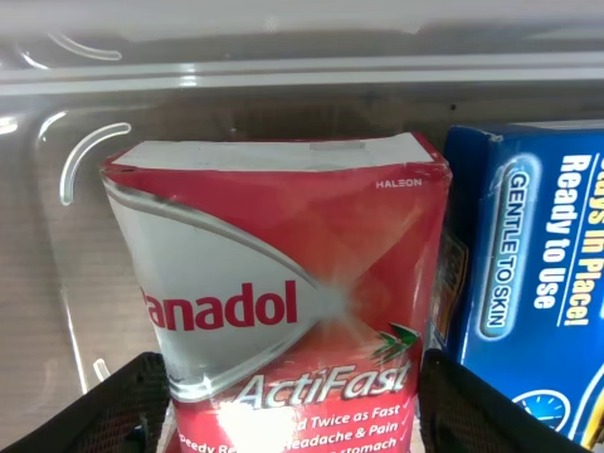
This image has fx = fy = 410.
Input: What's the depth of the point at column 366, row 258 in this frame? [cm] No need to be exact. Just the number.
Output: 8
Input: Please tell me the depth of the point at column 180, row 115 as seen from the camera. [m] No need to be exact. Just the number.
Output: 0.11
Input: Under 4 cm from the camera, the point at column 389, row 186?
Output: nope
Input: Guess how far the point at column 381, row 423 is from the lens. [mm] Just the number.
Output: 89
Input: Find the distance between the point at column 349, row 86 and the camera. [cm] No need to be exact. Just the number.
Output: 11
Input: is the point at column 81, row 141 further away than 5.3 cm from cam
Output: yep
